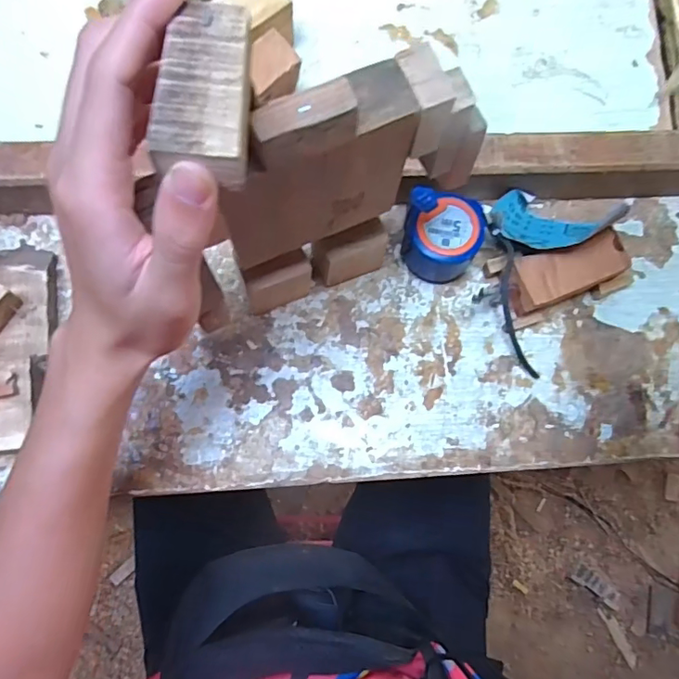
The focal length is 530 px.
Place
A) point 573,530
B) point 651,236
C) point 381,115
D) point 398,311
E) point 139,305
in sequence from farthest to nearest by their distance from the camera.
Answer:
point 573,530 → point 651,236 → point 398,311 → point 381,115 → point 139,305

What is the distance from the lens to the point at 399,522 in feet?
2.114

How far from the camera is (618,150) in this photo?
46.7 cm

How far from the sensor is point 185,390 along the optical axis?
1.362 ft

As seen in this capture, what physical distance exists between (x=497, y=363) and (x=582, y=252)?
11.0cm

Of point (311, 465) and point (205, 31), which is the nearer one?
point (205, 31)

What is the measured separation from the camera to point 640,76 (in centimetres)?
54.9

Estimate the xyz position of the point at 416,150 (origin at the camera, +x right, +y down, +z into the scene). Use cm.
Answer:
(4.2, -10.1, 32.0)

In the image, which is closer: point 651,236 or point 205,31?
point 205,31

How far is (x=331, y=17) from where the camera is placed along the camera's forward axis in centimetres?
53.4

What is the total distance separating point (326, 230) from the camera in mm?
362

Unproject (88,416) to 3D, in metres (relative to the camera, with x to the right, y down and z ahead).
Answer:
(-0.133, 0.043, 0.271)

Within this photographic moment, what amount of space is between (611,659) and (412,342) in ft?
3.477

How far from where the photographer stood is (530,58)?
544mm

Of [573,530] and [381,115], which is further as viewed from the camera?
[573,530]

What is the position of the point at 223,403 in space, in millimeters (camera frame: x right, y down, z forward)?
(-94, 55, 415)

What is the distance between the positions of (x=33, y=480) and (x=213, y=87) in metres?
0.221

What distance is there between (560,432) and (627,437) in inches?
2.31

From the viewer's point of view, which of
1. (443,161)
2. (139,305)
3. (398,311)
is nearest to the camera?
(139,305)

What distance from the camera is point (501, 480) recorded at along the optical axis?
3.831 ft

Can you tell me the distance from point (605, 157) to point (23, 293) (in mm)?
472

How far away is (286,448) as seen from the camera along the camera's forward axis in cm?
41.1

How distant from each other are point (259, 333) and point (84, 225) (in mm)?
223
